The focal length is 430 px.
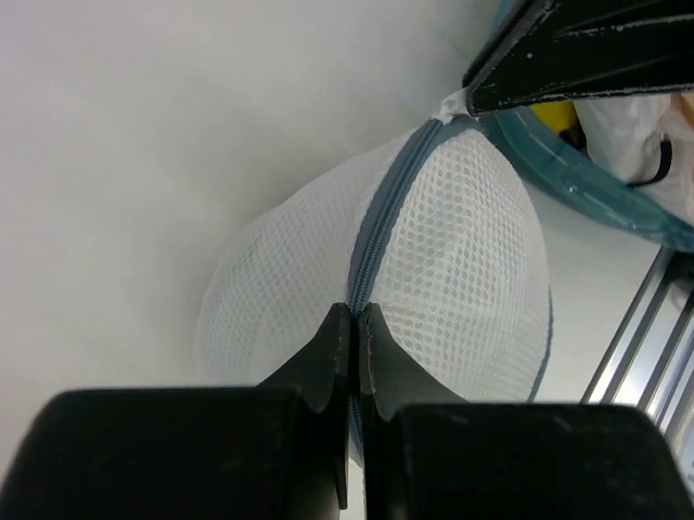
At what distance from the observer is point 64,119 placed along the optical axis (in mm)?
288

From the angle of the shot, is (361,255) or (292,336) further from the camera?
(292,336)

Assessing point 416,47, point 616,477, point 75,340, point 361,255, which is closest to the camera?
point 616,477

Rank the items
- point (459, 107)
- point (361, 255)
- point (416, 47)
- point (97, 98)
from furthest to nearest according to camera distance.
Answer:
point (416, 47)
point (97, 98)
point (459, 107)
point (361, 255)

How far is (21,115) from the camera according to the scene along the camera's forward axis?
28.3cm

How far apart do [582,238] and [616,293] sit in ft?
0.178

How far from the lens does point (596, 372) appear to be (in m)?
0.341

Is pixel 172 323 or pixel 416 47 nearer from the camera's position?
pixel 172 323

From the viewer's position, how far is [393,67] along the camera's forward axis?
1.139 feet

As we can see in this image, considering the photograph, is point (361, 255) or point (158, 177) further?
point (158, 177)

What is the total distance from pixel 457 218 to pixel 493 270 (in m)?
0.028

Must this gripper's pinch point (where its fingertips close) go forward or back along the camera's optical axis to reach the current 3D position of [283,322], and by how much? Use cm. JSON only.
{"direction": "forward", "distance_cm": 2.0}

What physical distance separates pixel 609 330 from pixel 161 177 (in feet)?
1.221

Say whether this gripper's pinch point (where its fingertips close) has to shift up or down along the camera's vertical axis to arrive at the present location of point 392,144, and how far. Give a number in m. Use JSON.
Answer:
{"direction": "up", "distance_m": 0.067}

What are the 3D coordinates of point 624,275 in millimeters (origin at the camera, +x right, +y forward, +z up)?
(234, 361, -13)

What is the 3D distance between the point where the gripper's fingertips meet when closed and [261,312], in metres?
0.048

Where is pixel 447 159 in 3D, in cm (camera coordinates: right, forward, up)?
(3.7, 16.3, 3.9)

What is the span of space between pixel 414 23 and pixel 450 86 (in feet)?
0.206

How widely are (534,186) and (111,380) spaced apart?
349 mm

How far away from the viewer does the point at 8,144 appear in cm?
27.9

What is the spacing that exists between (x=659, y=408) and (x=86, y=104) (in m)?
0.502

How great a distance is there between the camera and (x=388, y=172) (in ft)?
0.512

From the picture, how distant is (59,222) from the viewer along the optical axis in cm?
27.7

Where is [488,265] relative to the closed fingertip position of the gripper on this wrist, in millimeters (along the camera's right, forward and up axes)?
(53, 19, 17)

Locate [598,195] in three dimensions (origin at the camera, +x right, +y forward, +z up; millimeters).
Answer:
(163, 279, 43)

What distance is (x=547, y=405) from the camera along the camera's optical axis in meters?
0.033

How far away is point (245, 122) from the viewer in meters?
0.314
